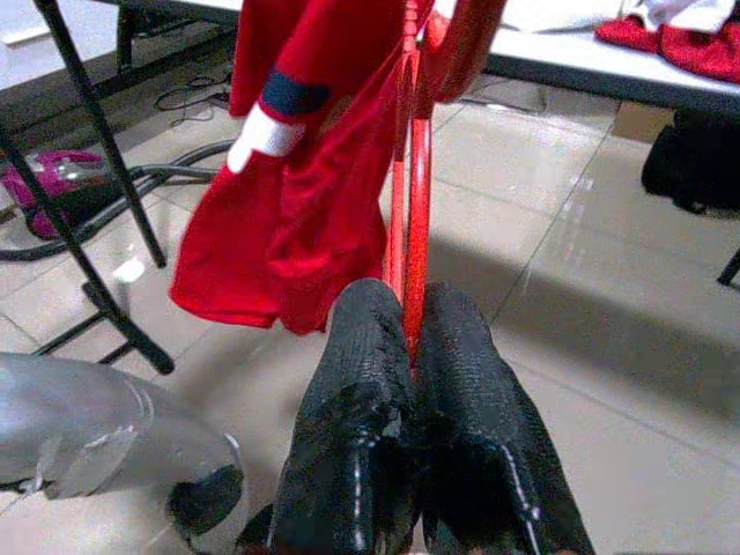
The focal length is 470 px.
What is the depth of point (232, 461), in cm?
53.2
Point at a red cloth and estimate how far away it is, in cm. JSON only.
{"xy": [628, 31], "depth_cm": 41.3}
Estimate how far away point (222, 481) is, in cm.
51.1
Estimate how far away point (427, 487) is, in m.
0.061
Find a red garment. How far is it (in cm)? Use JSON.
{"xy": [289, 230], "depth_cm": 35.8}
